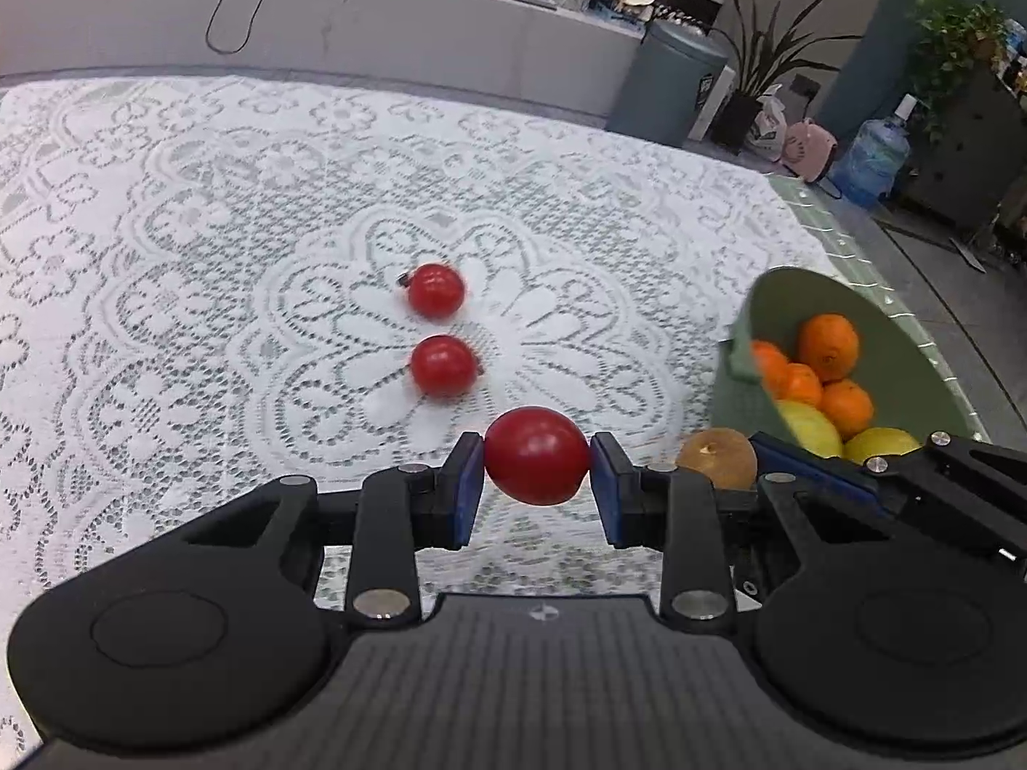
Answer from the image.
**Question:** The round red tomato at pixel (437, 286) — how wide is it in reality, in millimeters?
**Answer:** 31mm.

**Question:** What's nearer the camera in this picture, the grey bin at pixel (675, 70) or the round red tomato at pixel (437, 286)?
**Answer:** The round red tomato.

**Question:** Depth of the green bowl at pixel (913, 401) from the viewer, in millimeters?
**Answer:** 319mm.

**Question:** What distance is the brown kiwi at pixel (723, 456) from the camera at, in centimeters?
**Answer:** 15.7cm.

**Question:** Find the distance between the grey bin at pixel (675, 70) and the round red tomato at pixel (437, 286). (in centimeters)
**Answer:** 136.1cm.

